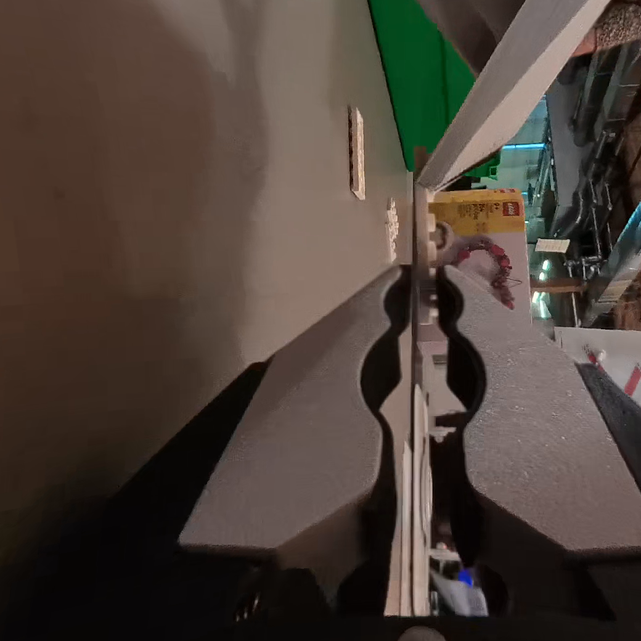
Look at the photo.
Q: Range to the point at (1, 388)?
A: Roughly 3 in.
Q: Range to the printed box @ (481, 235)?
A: Roughly 24 in.
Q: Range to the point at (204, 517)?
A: Roughly 3 in.
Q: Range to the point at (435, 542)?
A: Roughly 24 in.
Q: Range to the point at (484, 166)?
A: Roughly 20 in.
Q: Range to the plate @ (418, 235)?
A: Roughly 5 in.
